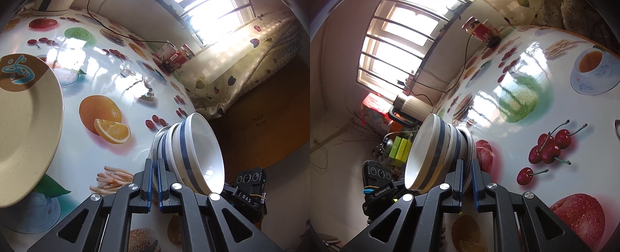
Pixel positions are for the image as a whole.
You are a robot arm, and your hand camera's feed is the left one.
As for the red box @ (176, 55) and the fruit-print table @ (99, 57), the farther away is the red box.
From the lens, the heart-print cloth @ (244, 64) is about 48 cm away.
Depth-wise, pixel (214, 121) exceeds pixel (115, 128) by 87 cm.
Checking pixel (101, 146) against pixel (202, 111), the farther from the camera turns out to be pixel (202, 111).
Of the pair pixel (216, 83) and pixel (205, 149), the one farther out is pixel (216, 83).
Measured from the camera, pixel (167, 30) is 48 cm away.
